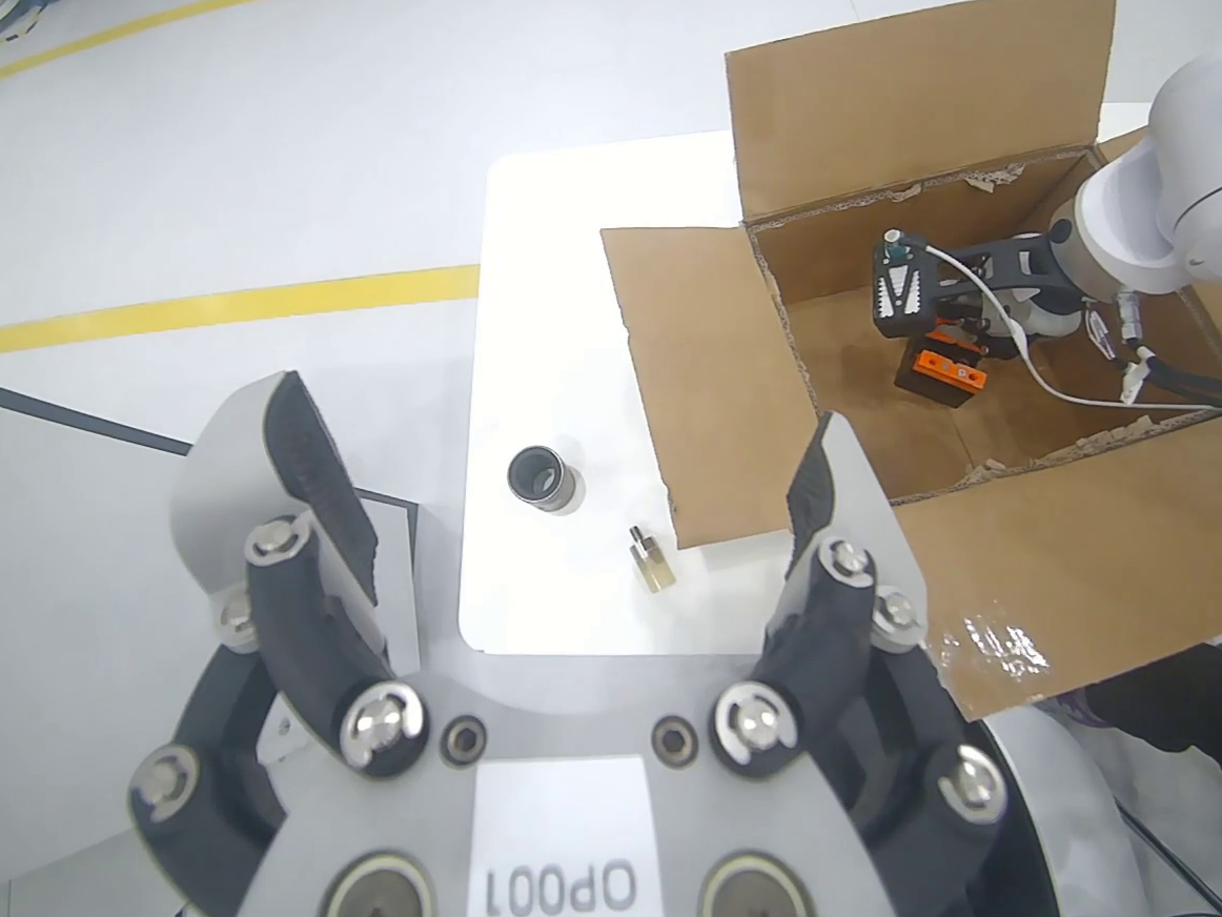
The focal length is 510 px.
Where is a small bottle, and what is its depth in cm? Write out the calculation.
Position in the image: (647, 554)
Endpoints: (632, 527), (664, 587)
Size in pixels = sqrt((664 - 632)^2 + (587 - 527)^2) = 68 px
Actual size ≈ 6.2 cm
Depth = focal length * actual size / size in pixels = 510 * 6.2 / 68 = 46.5 cm
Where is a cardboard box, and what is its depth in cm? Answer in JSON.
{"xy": [1067, 566], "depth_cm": 28.1}
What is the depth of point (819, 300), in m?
0.529
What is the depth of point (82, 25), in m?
2.047
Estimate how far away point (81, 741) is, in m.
0.362
